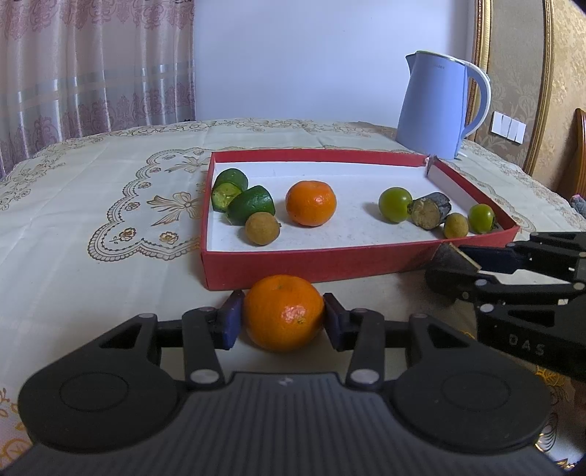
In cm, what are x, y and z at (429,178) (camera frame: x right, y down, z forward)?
(21.7, -8.1, 36.9)

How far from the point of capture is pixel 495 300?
108mm

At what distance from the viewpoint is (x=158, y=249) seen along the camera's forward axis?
20.5 cm

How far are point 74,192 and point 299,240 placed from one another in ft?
1.00

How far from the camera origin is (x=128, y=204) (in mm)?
262

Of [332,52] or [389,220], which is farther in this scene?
[332,52]

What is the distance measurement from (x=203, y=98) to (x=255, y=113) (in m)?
0.28

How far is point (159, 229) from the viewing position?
0.750 feet

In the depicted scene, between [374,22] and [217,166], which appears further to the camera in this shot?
[374,22]

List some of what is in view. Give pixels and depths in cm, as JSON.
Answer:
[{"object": "red tray", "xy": [293, 264], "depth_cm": 17.0}, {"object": "patterned cream tablecloth", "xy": [110, 205], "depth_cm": 25.9}, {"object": "orange mandarin", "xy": [282, 311], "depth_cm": 12.1}, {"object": "pale blue kettle", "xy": [436, 106], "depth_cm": 45.9}]

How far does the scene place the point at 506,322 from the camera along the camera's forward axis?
8.6cm

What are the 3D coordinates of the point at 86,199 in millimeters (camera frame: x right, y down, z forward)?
(-243, -40, 267)

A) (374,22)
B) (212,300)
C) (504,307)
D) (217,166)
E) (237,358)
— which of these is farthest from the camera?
(374,22)

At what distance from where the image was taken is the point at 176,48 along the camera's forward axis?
99.0 centimetres

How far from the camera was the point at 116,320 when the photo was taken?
143 millimetres

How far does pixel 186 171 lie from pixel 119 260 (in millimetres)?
177

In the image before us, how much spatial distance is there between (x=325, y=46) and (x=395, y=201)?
1014 millimetres

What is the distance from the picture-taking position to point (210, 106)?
1.19 m
